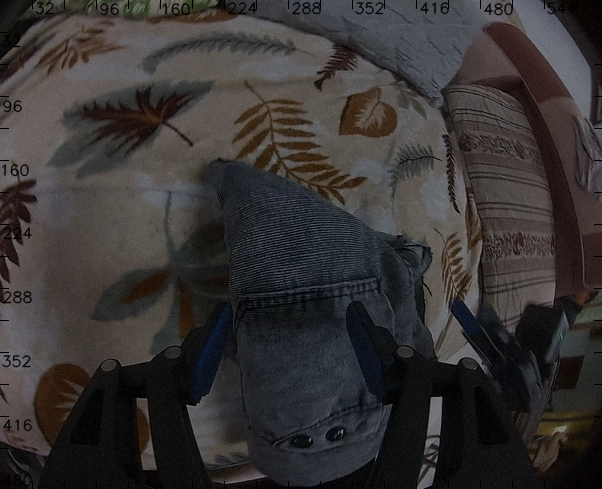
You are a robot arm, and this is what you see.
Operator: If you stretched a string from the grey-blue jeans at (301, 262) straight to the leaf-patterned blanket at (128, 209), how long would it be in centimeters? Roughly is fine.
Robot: approx. 14 centimeters
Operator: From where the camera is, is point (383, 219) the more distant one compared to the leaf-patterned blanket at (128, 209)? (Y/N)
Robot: Y
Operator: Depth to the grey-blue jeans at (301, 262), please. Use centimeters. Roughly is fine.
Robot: approx. 13 centimeters
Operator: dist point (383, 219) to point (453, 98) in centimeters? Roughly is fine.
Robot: approx. 55 centimeters
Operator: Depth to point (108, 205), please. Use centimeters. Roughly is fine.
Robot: approx. 14 centimeters
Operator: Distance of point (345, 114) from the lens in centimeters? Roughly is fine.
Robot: approx. 29 centimeters
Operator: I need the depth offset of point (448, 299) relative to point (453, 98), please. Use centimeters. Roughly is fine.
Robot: approx. -12 centimeters
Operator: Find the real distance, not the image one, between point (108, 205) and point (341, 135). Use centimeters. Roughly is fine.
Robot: approx. 27 centimeters
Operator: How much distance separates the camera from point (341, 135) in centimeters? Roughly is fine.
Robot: approx. 28 centimeters
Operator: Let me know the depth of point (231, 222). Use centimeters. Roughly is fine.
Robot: approx. 14 centimeters
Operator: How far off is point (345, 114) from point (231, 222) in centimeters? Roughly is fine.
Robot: approx. 25 centimeters
